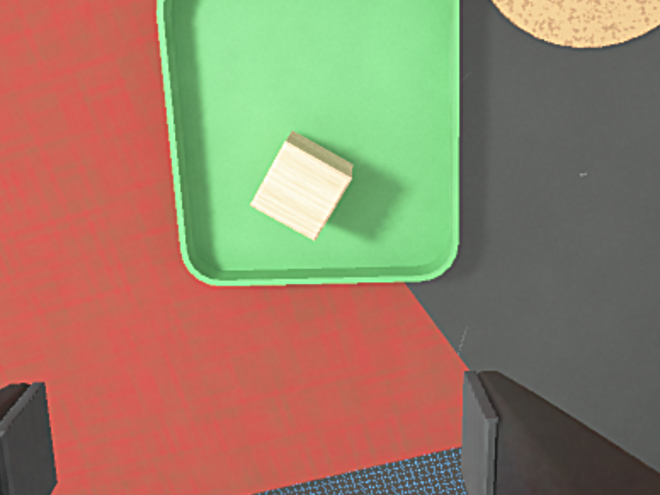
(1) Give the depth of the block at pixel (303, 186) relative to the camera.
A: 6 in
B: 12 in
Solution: B
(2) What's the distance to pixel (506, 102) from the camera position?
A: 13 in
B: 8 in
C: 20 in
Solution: A
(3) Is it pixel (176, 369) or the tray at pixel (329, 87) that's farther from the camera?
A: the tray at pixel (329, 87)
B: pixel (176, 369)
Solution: B
